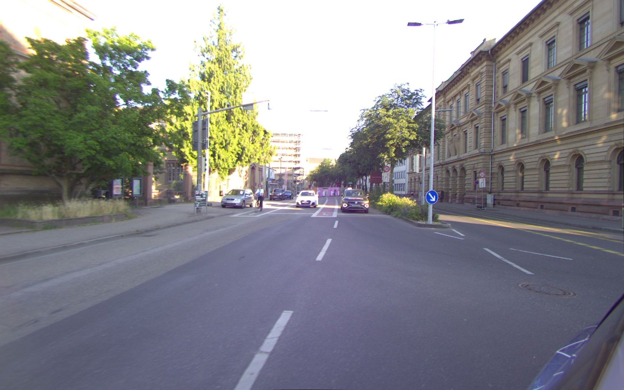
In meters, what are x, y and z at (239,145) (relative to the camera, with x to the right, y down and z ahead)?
(-7.19, -4.62, 33.79)

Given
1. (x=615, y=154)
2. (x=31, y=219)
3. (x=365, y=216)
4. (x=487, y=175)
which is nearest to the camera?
(x=31, y=219)

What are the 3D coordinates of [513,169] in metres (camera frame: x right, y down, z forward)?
(19.55, -1.98, 30.62)

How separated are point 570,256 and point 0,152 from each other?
19.2 m

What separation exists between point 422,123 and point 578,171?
11.3 m

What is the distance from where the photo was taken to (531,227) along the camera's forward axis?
14.5 metres

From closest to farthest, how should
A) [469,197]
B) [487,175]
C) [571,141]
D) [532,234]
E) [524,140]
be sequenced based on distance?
[532,234] → [571,141] → [524,140] → [487,175] → [469,197]

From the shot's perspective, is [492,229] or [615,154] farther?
[615,154]

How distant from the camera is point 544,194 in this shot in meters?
26.5

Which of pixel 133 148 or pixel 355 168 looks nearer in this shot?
pixel 133 148

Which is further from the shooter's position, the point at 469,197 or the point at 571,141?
the point at 469,197

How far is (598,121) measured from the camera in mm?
20985

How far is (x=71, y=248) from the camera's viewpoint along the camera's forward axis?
27.3 feet

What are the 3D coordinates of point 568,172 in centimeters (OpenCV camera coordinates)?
(1900, -130, 2349)

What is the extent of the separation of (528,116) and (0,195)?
3688cm

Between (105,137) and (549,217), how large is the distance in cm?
2487

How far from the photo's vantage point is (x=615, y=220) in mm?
18259

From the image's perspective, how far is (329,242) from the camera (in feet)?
29.4

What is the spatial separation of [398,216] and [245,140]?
20.4 m

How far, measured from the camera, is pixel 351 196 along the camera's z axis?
21.3 m

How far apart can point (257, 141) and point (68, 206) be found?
24283 mm

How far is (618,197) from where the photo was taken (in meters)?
19.5

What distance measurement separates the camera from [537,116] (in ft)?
90.1
